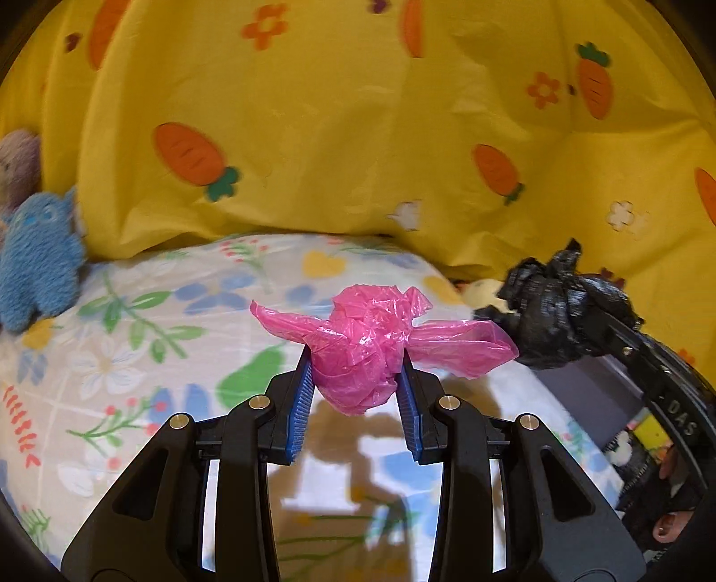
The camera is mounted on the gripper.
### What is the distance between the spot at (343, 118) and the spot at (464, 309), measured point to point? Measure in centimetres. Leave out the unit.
31.3

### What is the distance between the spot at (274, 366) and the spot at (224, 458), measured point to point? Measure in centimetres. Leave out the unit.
20.3

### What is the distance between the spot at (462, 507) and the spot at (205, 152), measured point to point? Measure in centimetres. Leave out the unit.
45.7

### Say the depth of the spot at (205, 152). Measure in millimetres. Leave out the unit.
333

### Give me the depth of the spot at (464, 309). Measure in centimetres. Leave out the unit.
37.8

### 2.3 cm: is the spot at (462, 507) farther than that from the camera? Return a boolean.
True

